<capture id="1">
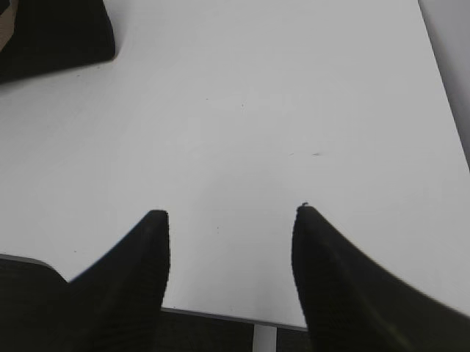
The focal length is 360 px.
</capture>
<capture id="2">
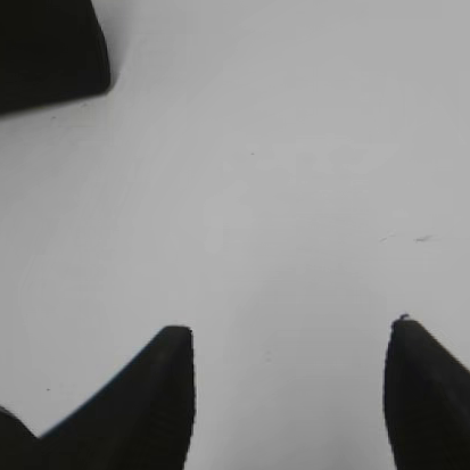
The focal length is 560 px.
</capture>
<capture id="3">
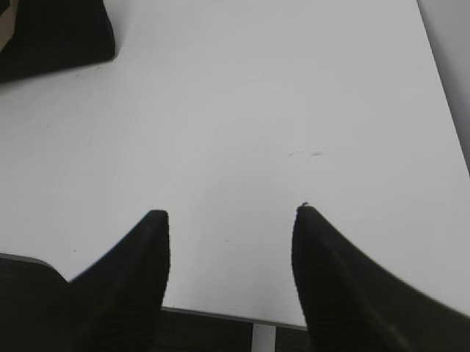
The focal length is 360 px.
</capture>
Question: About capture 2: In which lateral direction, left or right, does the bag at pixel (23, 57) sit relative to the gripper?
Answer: Left

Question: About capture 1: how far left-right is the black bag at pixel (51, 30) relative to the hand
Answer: Left 0.182 metres

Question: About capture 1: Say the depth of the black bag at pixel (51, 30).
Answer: 0.376 metres

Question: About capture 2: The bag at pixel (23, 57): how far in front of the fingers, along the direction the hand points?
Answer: 0.311 metres

